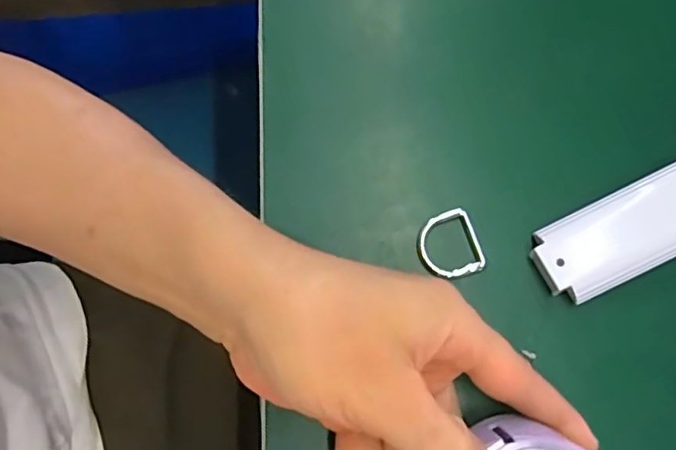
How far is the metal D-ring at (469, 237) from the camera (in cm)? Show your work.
Edges: (437, 214), (461, 278)
Physical size: about 3.5 cm
Size in pixels = sqrt((461 - 437)^2 + (278 - 214)^2) = 68 px
Focal length: about 570 px
Depth = focal length * physical size / size in pixels = 570 * 3.5 / 68 = 29.3 cm
